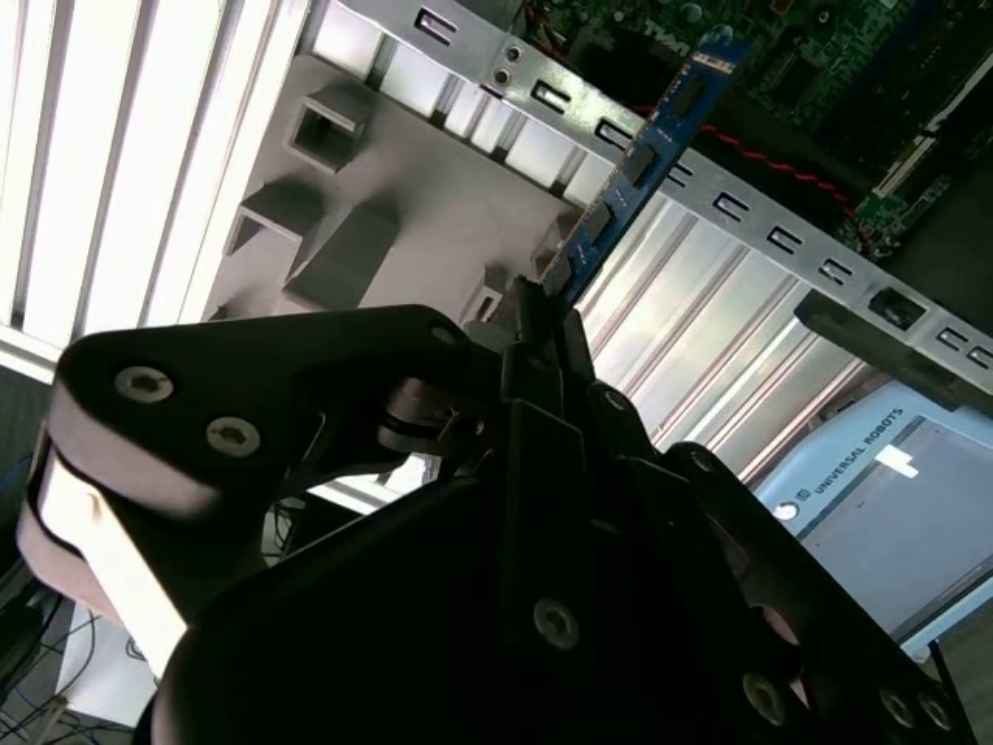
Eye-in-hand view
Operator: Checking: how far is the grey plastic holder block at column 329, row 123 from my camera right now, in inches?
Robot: 13.1 inches
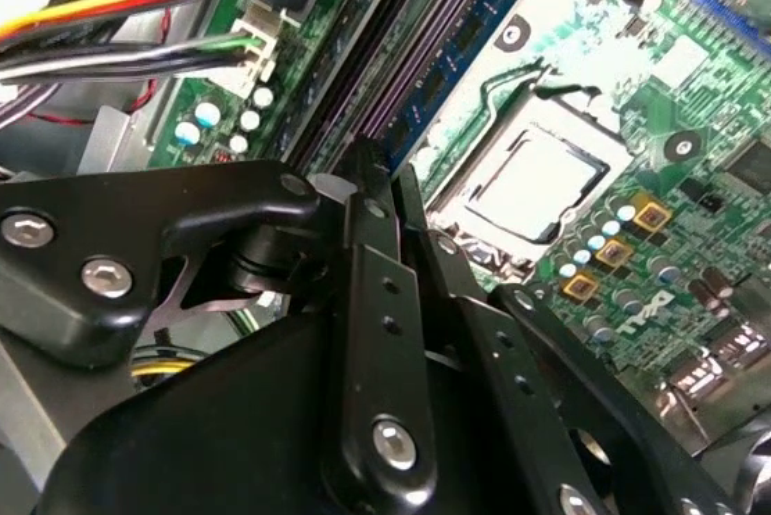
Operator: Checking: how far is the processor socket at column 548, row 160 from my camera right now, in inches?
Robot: 7.1 inches
